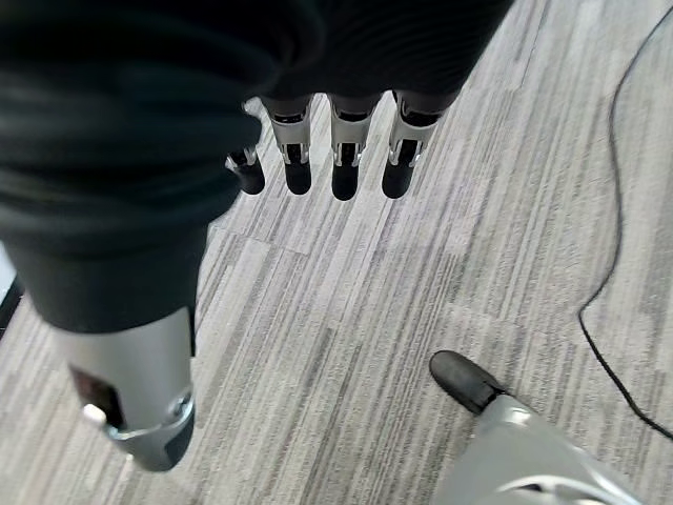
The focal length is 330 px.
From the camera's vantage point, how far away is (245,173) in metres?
0.15

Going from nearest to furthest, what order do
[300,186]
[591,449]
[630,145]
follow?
[300,186], [591,449], [630,145]

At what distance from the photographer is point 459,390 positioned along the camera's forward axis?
1.802ft

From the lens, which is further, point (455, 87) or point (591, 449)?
point (591, 449)

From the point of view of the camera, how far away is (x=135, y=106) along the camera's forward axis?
0.05 metres

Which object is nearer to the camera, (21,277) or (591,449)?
(21,277)

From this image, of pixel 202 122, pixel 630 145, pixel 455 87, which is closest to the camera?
pixel 202 122

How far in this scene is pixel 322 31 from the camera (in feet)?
0.20

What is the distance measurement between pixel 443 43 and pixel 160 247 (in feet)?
0.24

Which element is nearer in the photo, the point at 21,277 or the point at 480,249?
the point at 21,277

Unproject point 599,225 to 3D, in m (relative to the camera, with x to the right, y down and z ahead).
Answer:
(0.469, -0.070, 0.558)

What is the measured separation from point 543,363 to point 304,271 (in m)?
0.46

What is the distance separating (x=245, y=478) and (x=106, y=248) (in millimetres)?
740

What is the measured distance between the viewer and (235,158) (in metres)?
0.14

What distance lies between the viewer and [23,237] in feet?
0.23

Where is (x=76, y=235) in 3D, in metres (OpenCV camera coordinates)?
(-0.047, -0.006, 0.065)

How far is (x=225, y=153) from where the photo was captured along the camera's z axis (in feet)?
0.22

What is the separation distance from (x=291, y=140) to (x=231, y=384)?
684 mm

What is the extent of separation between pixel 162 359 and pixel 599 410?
63.6 centimetres

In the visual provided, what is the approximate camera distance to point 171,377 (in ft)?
0.30

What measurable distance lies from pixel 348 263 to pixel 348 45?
24.98 inches

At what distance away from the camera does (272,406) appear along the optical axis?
67.9 cm

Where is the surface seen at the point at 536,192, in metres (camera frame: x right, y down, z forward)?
(0.394, -0.138, 0.608)
